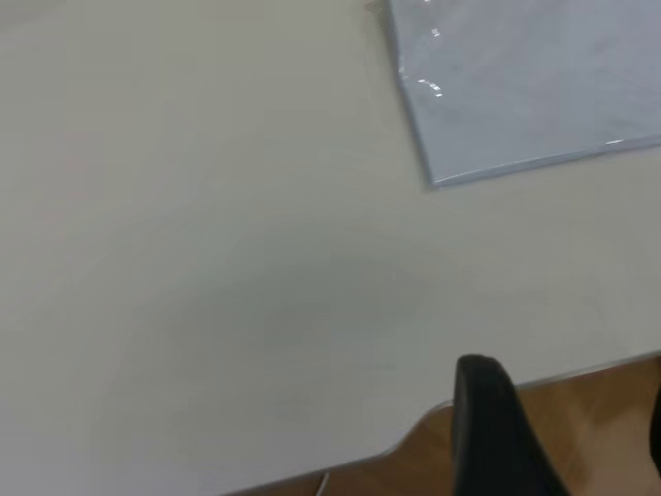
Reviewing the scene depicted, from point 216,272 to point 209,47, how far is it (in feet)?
0.781

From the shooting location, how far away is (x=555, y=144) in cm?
55.8

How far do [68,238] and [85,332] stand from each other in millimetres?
85

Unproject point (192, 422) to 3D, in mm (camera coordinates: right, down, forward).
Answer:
(-103, 119, 454)

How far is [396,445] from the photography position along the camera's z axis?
1.472 feet

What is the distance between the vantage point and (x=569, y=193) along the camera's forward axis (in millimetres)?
538

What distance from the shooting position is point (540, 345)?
481 millimetres

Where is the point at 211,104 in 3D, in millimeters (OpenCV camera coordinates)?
(-115, -138, 580)

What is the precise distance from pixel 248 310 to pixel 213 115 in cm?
19.4

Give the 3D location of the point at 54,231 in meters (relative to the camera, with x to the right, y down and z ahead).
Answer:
(-0.232, -0.019, 0.522)

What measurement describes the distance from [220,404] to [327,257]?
14.1cm

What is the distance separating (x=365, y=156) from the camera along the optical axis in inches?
21.84

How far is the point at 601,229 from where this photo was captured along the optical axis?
52.3 cm

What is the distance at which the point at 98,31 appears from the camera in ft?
2.026

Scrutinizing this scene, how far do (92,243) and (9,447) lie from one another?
0.538 ft

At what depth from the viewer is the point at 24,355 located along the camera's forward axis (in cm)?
47.5

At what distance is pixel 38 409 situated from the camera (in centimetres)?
45.8

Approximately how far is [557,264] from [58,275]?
0.397m
